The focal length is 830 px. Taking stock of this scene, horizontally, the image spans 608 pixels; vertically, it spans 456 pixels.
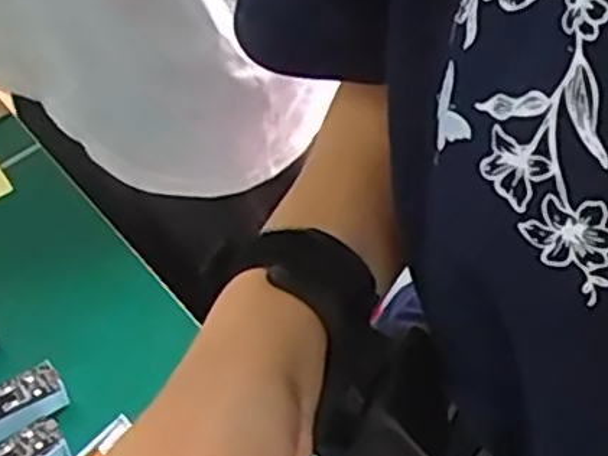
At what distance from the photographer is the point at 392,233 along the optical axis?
28.6 cm

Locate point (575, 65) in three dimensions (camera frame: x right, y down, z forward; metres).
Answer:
(0.061, -0.037, 0.186)

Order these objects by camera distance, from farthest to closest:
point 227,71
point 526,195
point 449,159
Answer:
1. point 227,71
2. point 449,159
3. point 526,195

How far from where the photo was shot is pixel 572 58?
0.186m

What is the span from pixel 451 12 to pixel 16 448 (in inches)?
16.74

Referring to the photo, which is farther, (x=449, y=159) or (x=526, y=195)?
(x=449, y=159)

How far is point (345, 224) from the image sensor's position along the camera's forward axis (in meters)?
0.294

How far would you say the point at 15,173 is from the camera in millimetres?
714

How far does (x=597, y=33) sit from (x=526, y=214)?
49 mm

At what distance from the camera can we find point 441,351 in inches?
11.44

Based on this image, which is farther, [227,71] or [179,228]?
[179,228]

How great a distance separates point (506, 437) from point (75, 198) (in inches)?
21.70

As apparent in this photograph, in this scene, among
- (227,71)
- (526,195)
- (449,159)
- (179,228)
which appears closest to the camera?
(526,195)

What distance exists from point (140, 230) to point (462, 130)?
648mm

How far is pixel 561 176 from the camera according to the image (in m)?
0.198

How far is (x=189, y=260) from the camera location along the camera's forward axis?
0.885 meters

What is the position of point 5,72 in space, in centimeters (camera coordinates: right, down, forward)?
(-27.7, -14.4, 76.2)

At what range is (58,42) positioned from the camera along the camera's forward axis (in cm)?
78.5

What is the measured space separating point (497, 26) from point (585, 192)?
46 mm

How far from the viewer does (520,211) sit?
0.209 metres

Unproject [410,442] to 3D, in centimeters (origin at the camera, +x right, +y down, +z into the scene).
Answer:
(3.1, 6.3, 24.4)

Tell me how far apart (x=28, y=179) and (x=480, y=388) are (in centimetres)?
54.3

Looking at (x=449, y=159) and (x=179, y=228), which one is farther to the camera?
(x=179, y=228)
